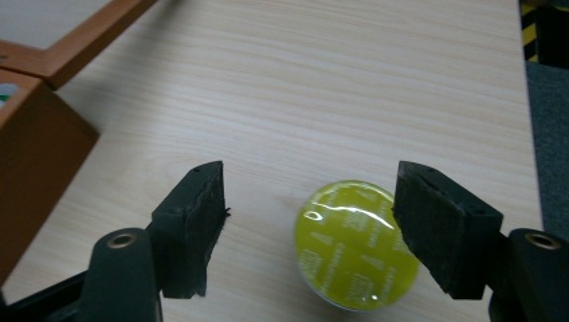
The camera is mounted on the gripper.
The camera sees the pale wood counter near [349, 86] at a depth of twenty centimetres.
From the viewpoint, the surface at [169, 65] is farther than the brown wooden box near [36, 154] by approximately seven centimetres.
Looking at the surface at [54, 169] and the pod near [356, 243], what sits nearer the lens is the pod near [356, 243].
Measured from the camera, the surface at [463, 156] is eighteen centimetres away.
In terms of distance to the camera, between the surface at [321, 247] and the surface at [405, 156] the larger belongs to the surface at [405, 156].
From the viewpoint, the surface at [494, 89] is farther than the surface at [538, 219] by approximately four centimetres.
